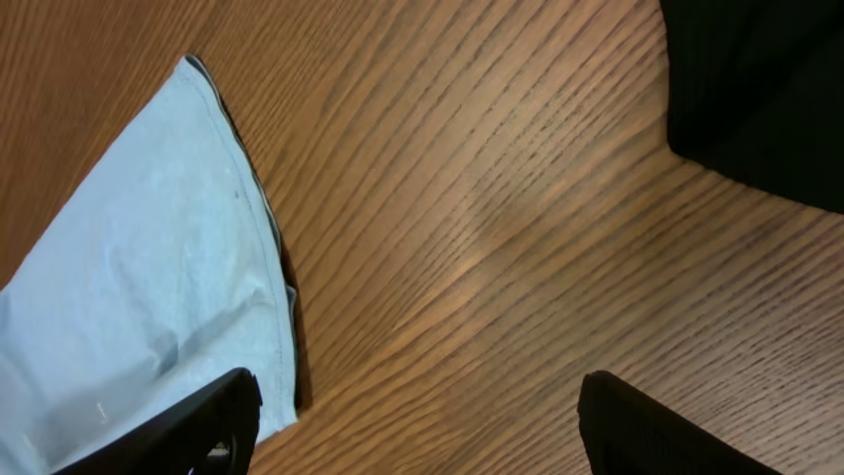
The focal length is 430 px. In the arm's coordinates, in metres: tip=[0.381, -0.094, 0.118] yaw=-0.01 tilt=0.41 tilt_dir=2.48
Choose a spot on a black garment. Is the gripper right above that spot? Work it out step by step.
Black garment: pixel (754, 48)
Going straight down, the gripper lands at: (503, 262)
Error right in the picture ≈ 0.091 m
Error up in the picture ≈ 0.092 m
Picture right, in the arm's axes = (cos(yaw), sin(yaw)) = (cos(-0.01), sin(-0.01)) = (1.000, -0.010)
Picture up, in the arm's axes = (-sin(yaw), cos(yaw)) = (0.010, 1.000)
Move = error right * picture right + error up * picture up = 0.091 * (1.000, -0.010) + 0.092 * (0.010, 1.000) = (0.092, 0.091) m
New position = tip + move = (0.381, -0.094) + (0.092, 0.091) = (0.473, -0.003) m
Length of the move = sqrt(0.092^2 + 0.091^2) = 0.129 m
Lined up (within 0.02 m)? 0.129 >= 0.02, so no
